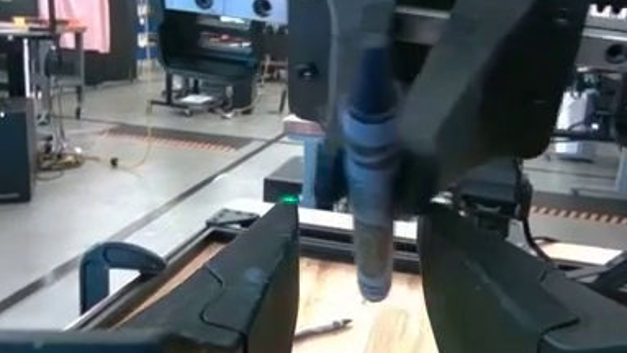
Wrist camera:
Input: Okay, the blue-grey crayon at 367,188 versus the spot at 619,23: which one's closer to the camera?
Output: That's the blue-grey crayon at 367,188.
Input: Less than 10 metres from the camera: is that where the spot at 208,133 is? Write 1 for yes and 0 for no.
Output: 1
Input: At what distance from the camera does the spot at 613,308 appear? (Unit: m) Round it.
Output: It's roughly 0.06 metres from the lens.
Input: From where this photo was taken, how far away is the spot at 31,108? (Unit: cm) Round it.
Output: Roughly 348 centimetres.
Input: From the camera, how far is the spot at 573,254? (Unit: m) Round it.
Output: About 0.74 metres from the camera.
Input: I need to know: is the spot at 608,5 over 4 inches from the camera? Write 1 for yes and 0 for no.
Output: 1
